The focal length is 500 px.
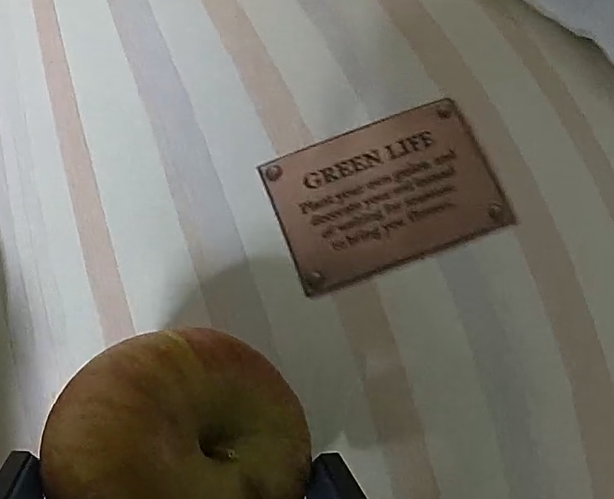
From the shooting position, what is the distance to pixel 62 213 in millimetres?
175

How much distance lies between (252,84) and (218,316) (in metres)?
0.086

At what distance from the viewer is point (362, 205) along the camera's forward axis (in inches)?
6.31

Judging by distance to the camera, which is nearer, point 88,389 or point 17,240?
point 88,389

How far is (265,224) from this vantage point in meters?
0.163

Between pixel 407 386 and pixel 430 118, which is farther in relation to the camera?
pixel 430 118

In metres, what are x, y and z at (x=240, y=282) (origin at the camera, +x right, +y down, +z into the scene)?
(-0.021, 0.010, 0.159)

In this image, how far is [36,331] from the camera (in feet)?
0.538

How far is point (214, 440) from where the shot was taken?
0.103 m

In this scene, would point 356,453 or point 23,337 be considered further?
point 23,337

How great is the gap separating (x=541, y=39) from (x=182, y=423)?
184 mm

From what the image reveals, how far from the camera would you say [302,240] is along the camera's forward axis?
0.160 m

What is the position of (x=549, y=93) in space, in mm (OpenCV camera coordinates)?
(91, -59, 163)

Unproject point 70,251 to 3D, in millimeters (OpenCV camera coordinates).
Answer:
(-86, -1, 171)

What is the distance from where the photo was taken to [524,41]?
0.170 m

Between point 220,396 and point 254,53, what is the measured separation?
131 mm

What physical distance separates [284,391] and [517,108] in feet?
0.414

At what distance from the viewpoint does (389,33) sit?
17.7 centimetres

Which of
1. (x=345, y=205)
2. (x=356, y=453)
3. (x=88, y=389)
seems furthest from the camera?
(x=345, y=205)

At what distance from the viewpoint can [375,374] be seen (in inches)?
5.74

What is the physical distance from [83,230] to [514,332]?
0.498ft

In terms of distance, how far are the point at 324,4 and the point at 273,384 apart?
0.147 meters

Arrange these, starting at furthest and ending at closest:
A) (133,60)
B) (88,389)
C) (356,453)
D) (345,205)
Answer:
(133,60), (345,205), (356,453), (88,389)
